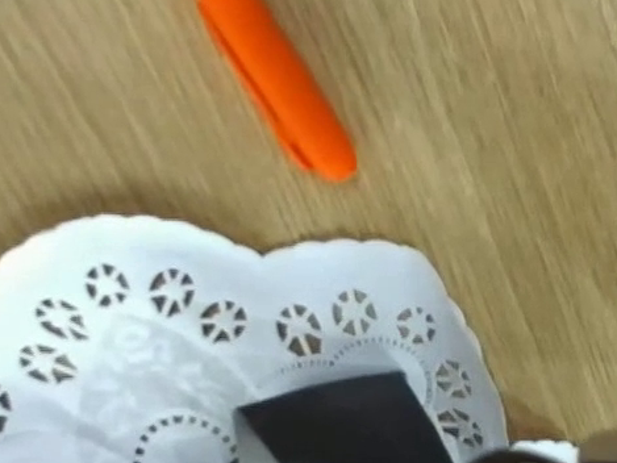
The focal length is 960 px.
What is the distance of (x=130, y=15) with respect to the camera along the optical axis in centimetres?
24.9

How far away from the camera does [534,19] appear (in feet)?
0.756

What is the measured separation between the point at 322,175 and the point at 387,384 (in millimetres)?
57

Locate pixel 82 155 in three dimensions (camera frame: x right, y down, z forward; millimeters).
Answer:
(-55, -18, 262)

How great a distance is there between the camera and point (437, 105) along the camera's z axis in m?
0.241

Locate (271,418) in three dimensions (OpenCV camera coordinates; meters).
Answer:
(-0.009, 0.045, 0.236)

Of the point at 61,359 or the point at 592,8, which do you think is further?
the point at 61,359

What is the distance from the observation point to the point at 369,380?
0.253 metres

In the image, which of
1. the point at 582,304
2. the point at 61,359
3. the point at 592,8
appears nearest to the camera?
the point at 592,8

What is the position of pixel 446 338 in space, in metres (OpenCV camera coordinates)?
(0.037, 0.029, 0.256)

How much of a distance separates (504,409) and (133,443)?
0.330 feet

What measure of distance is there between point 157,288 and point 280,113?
0.192 ft

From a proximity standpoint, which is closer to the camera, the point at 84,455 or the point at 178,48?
the point at 178,48

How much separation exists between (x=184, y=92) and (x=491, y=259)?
87mm

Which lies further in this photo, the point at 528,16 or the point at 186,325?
the point at 186,325

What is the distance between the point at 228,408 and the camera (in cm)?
26.6

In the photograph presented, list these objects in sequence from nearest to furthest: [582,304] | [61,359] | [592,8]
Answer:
[592,8] → [582,304] → [61,359]

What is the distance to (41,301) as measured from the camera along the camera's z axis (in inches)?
10.56

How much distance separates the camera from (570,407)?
0.259m

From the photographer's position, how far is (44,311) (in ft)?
0.882

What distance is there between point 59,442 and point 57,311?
0.119 ft

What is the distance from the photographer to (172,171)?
259 mm

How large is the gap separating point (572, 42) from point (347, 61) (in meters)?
0.055
